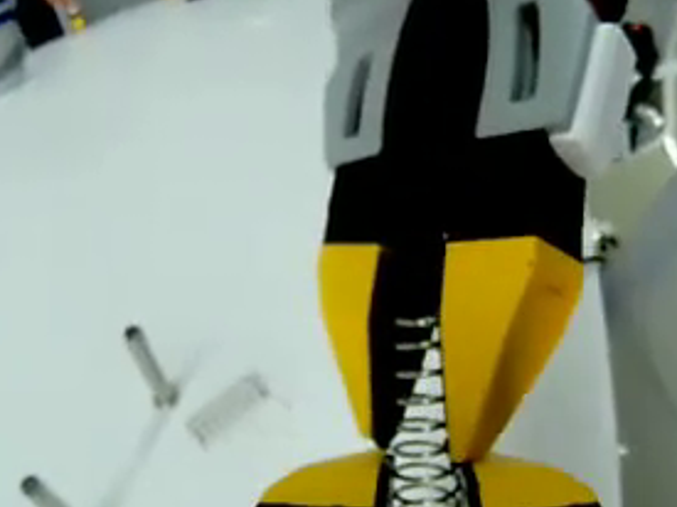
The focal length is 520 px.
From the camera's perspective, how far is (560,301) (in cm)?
9.7

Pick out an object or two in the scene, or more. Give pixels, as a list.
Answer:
- spring (412,404)

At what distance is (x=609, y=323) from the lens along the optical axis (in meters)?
0.319

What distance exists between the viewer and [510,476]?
0.091m

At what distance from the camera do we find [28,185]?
505mm

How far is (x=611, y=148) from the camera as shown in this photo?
0.098 meters

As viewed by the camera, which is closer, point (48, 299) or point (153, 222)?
point (48, 299)

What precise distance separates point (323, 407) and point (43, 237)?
1.040ft

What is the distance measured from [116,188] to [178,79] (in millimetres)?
309

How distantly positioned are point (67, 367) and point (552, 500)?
1.036 feet

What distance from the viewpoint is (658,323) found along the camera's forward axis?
287 millimetres

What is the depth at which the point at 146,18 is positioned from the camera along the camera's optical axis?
45.67 inches

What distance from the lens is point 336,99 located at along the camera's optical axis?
14.1 centimetres

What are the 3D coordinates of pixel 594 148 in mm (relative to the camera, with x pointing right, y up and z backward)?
(51, 20, -93)

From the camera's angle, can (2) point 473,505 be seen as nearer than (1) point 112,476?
Yes

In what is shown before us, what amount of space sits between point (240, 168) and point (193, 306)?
18.6 cm

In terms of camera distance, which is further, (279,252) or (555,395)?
(279,252)

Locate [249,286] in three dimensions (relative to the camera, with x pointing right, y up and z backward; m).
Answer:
(-0.062, -0.023, -0.360)
